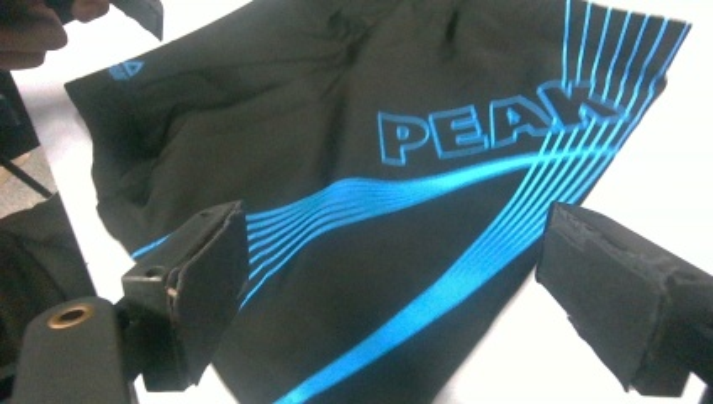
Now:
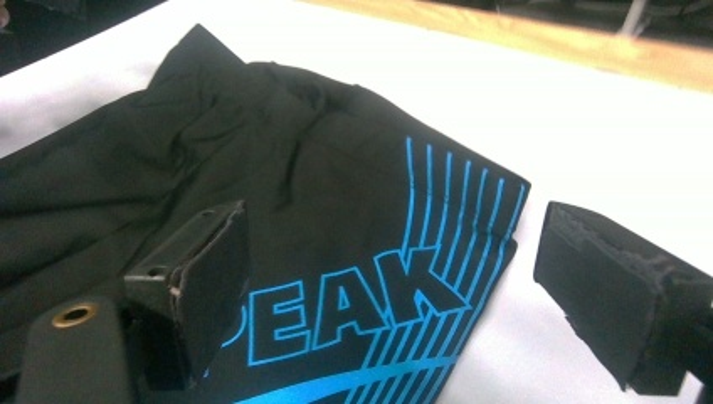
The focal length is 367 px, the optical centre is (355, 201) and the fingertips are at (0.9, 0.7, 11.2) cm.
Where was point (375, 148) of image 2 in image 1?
[532, 10]
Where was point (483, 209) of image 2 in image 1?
[640, 50]
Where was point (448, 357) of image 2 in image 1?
[611, 149]
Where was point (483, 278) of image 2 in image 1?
[637, 104]
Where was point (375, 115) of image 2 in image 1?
out of view
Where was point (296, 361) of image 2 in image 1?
[479, 153]
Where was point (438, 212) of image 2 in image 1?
[591, 58]
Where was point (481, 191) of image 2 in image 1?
[640, 35]
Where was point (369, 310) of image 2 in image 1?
[537, 121]
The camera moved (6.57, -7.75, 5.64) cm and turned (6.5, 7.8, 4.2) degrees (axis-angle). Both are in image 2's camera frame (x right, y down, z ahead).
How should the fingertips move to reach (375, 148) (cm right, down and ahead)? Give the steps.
In image 1: (532, 10)
Lens distortion: small
Corrected for the turn = (532, 10) rotated by (-6.5, -7.8, -4.2) degrees = (456, 59)
Shift in y = 59 - 148 = -89 px
Pixels from centre = 59 - 201 = -142 px
Depth = (focal length * move down - pixels from centre * move ahead) / shift = (367 * (-7.75) - (-142) * 5.64) / (-89) = (-2844.25 - (-800.88)) / (-89) = -2043.37 / (-89) = 23.0 cm
Right of the camera = (x - centre x) * depth / focal length = (375 - 355) * 23.0 / 367 = 1.3 cm
Down from the camera = (y - centre y) * depth / focal length = (148 - 201) * 23.0 / 367 = -3.3 cm
Offset = (right, down, depth) - fingertips = (1.3, -3.3, 23.0) - (0.9, 0.7, 11.2) = (0.4, -4.0, 11.8) cm
If I closed now, would that point be between the fingertips? no
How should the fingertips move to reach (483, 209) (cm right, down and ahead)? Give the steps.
In image 1: (640, 50)
Lens distortion: small
Corrected for the turn = (640, 50) rotated by (-6.5, -7.8, -4.2) degrees = (550, 91)
Shift in y = 91 - 209 = -118 px
Pixels from centre = 91 - 201 = -110 px
Depth = (focal length * move down - pixels from centre * move ahead) / shift = (367 * (-7.75) - (-110) * 5.64) / (-118) = (-2844.25 - (-620.4)) / (-118) = -2223.85 / (-118) = 18.8 cm
Right of the camera = (x - centre x) * depth / focal length = (483 - 355) * 18.8 / 367 = 6.6 cm
Down from the camera = (y - centre y) * depth / focal length = (209 - 201) * 18.8 / 367 = 0.4 cm
Offset = (right, down, depth) - fingertips = (6.6, 0.4, 18.8) - (0.9, 0.7, 11.2) = (5.7, -0.3, 7.6) cm
If I closed now, would that point be between the fingertips? no
